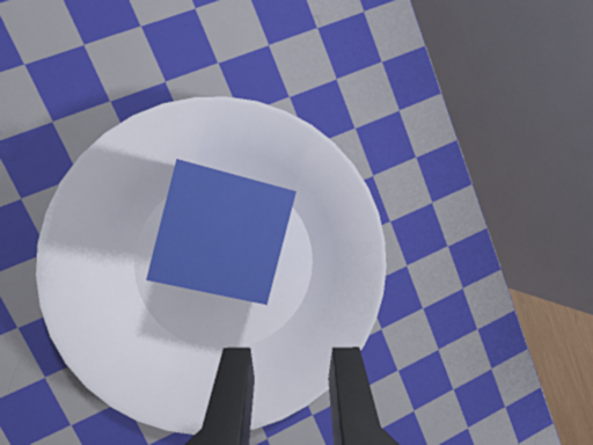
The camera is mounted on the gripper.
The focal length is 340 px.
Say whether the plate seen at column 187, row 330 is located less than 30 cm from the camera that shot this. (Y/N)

Y

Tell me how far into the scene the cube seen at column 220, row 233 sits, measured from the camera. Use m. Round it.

0.15 m

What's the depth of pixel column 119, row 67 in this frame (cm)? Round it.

19 cm

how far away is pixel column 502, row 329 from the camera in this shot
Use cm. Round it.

25 cm

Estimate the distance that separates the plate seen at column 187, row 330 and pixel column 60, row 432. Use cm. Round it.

9 cm

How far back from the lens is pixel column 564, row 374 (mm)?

1265 mm

